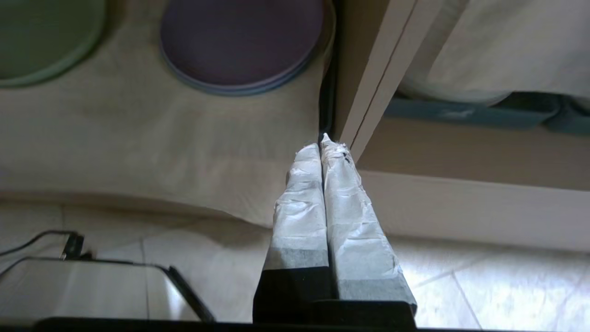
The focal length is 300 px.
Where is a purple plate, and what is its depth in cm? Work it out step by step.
Location: (239, 39)
Opposite edges: (161, 47), (314, 47)
Span in pixels = 314 - 161 = 153 px
Actual span: about 16.9 cm
Distance = focal length * actual span / span in pixels = 300 * 16.9 / 153 = 33.1 cm
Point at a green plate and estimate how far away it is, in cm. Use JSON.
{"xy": [41, 41], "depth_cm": 35.1}
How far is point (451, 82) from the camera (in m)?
0.325
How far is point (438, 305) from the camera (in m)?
0.733
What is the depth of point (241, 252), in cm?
73.0
